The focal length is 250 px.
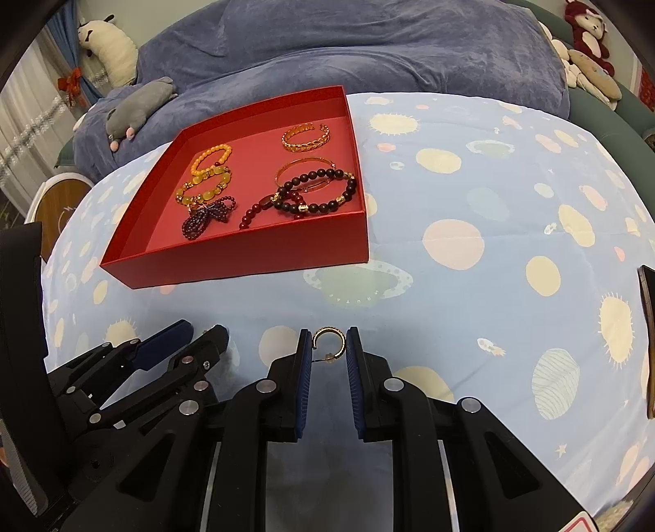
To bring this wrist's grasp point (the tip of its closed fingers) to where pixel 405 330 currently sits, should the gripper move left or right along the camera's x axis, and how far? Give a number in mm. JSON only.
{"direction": "right", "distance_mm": 45}

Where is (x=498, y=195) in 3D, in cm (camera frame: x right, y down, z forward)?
(15.4, -7.2, 18.4)

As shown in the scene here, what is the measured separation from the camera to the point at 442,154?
222mm

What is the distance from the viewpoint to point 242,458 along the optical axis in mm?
48

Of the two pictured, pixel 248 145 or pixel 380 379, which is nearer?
pixel 380 379

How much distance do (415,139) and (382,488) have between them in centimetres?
30.9

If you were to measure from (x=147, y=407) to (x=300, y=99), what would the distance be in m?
0.34

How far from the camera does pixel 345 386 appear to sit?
0.14 meters

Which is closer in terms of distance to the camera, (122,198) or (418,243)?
(418,243)

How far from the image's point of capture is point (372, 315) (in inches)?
6.05

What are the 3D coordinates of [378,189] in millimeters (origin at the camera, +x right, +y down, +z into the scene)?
(43, -74, 208)

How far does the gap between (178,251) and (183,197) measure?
14.0 centimetres

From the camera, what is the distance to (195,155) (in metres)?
0.32

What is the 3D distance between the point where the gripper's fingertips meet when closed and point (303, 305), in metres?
0.04

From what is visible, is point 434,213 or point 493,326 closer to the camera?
point 493,326

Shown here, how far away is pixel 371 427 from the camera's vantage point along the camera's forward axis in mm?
65

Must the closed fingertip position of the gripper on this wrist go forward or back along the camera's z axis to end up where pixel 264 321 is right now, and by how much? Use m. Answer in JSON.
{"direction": "forward", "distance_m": 0.035}

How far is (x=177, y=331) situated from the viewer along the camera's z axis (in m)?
0.15

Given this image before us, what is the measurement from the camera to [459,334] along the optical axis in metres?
0.14

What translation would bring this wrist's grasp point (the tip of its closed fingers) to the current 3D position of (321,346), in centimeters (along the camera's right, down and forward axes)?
(-0.6, 0.6, 1.8)

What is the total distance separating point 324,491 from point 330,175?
0.24 m

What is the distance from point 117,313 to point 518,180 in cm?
43.4

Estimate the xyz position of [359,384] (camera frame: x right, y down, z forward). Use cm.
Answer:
(1.1, 3.8, 8.3)

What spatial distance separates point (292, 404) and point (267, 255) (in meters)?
0.11

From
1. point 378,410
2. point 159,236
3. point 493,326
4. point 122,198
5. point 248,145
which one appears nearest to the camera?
point 378,410

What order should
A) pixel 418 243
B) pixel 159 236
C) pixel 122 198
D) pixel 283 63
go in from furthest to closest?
1. pixel 283 63
2. pixel 122 198
3. pixel 159 236
4. pixel 418 243

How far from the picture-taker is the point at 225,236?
14.2 centimetres
